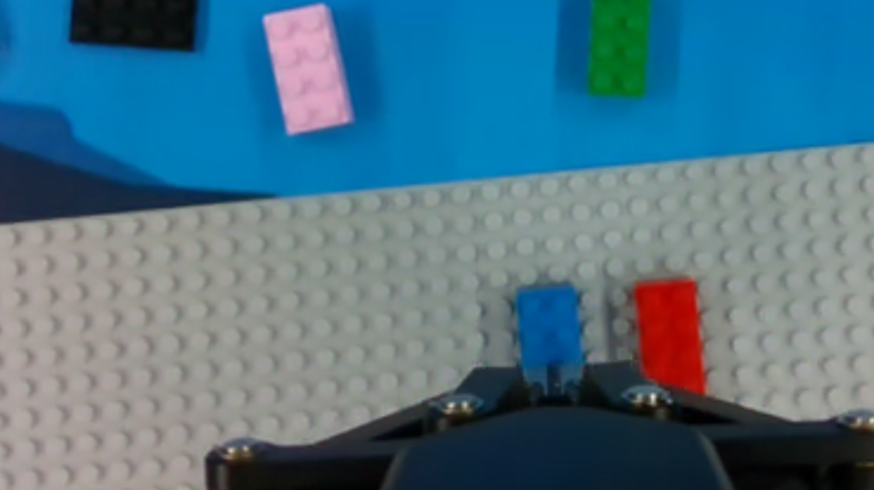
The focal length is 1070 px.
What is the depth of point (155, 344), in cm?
28.5
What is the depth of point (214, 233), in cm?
28.6
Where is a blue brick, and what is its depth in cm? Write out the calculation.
Position in the image: (545, 301)
Edges: (520, 329), (579, 325)
Apparent size = √((579 − 520)² + (329 − 325)²) = 59 px
Real size ≈ 1.5 cm
Depth = focal length × real size ÷ apparent size = 1070 × 1.5 ÷ 59 = 27.2 cm
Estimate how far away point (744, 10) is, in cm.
29.3
